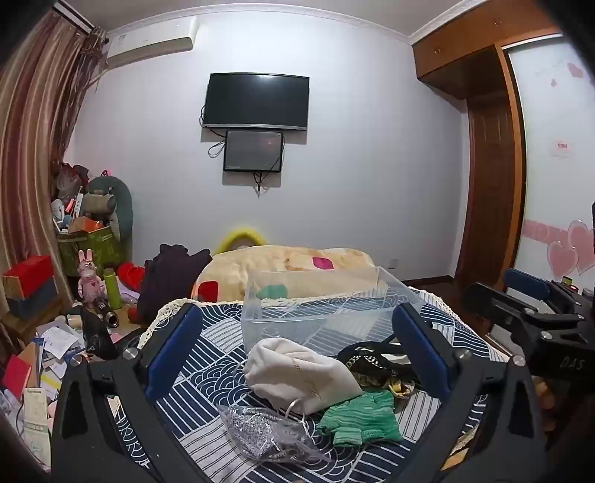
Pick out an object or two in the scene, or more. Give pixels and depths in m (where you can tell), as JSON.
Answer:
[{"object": "yellowish blanket", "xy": [273, 259], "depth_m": 0.848}, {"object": "silvery clear bag", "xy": [264, 435]}, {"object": "clear plastic box", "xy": [316, 312]}, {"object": "pink rabbit toy", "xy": [89, 279]}, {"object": "blue patterned cloth", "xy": [208, 375], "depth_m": 0.239}, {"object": "black-trimmed bag", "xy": [376, 359], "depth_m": 0.196}]

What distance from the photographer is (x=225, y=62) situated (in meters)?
1.26

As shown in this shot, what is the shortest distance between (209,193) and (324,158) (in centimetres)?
85.8

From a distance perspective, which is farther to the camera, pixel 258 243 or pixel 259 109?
pixel 258 243

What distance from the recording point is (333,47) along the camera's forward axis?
1354 millimetres

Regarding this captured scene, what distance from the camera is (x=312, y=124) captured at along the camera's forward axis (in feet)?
4.94

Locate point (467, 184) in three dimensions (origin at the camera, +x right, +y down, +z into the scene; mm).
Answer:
(1748, -582, 1827)

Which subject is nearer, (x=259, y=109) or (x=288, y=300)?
(x=288, y=300)

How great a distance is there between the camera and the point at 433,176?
178.6 cm

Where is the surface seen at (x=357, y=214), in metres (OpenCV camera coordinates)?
(0.467, -0.201, 1.741)

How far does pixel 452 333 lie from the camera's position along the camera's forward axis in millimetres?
283

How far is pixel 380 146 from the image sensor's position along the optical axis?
1.63m

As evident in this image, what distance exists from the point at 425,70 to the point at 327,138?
122.6cm

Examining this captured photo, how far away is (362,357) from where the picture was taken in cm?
20.6

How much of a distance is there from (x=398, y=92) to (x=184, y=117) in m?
1.75

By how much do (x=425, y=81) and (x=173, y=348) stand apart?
97.46 inches

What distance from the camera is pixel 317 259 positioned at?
3.015 ft

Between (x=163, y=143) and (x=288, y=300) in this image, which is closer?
(x=288, y=300)
